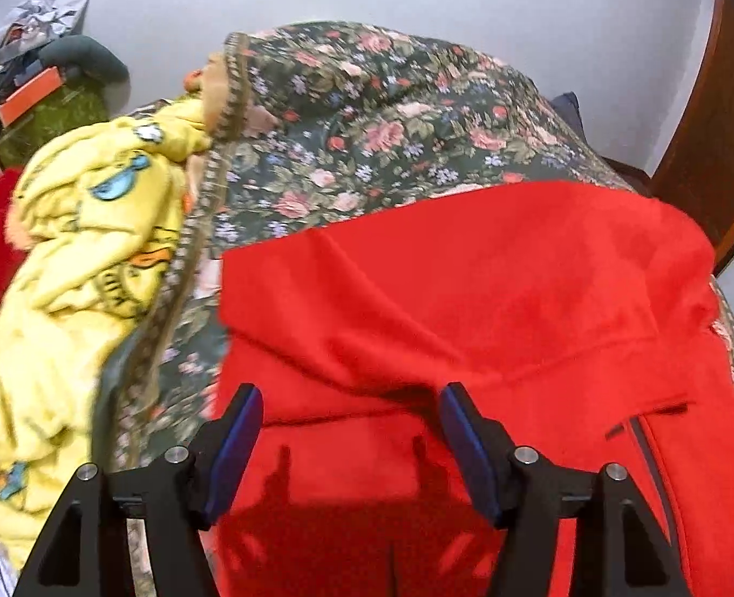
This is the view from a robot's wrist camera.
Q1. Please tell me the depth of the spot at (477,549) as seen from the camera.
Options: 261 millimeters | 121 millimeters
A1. 121 millimeters

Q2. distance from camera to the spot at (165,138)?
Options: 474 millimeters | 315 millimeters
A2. 315 millimeters

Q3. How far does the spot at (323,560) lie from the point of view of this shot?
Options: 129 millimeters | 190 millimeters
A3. 129 millimeters

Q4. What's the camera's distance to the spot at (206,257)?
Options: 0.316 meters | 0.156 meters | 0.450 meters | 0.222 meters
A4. 0.316 meters

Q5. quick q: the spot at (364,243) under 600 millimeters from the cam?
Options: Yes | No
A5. Yes

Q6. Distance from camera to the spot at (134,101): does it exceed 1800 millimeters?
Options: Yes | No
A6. No

